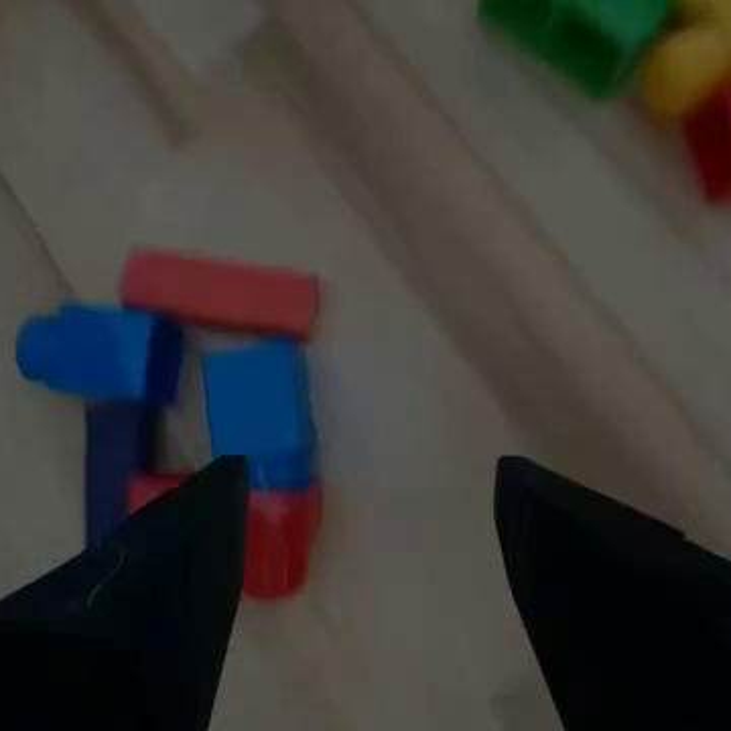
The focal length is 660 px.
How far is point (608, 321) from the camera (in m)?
0.242
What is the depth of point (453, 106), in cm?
26.2
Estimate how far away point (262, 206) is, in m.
0.270
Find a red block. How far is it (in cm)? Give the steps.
Pixel: (224, 295)
Opposite edges: (123, 279), (315, 309)
Apparent size = sqrt((315 - 123)**2 + (309 - 279)**2) = 194 px
Actual size ~ 7.7 cm
Distance = focal length * actual size / apparent size = 660 * 7.7 / 194 = 26.2 cm
